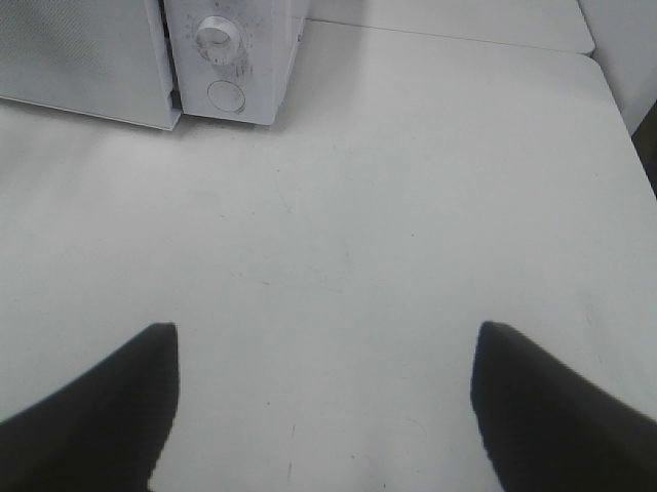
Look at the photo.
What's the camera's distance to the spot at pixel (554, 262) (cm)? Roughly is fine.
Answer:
Depth: 45 centimeters.
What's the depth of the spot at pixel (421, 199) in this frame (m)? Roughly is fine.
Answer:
About 0.49 meters.
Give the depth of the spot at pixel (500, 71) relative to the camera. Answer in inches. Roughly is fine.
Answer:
Roughly 25 inches from the viewpoint.
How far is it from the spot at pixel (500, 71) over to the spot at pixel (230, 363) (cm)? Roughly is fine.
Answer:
That's roughly 49 centimeters.
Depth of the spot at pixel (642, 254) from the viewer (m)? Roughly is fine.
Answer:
Roughly 0.47 meters.
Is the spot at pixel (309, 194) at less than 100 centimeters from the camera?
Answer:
Yes.
